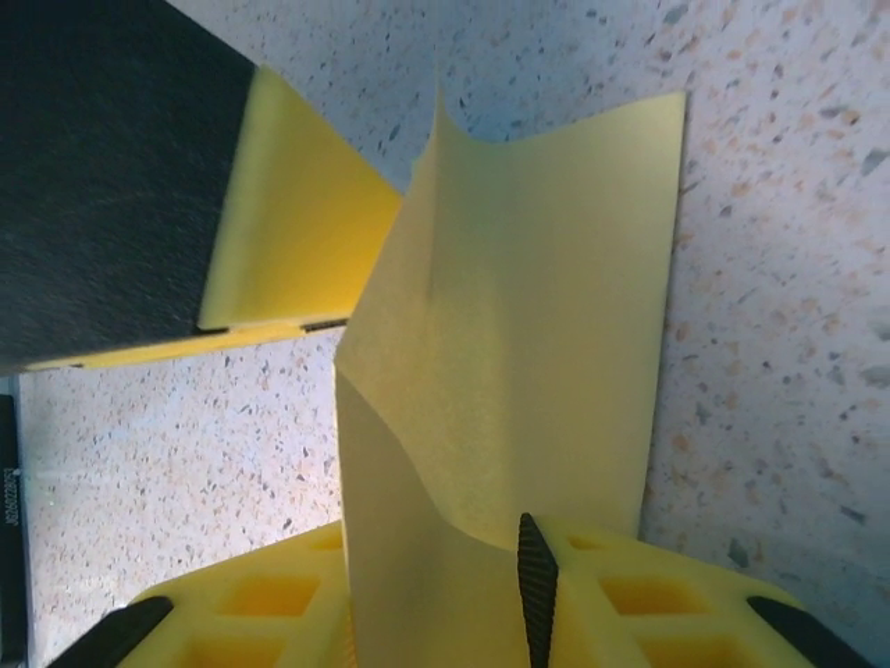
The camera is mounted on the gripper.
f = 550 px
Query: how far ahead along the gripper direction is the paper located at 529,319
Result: 4.3 centimetres from the fingertips.
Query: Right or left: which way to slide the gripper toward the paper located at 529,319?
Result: It's right for the paper located at 529,319.
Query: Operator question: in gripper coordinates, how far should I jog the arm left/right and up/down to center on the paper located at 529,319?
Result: You'd move 1.7 centimetres to the right and 2.2 centimetres up.
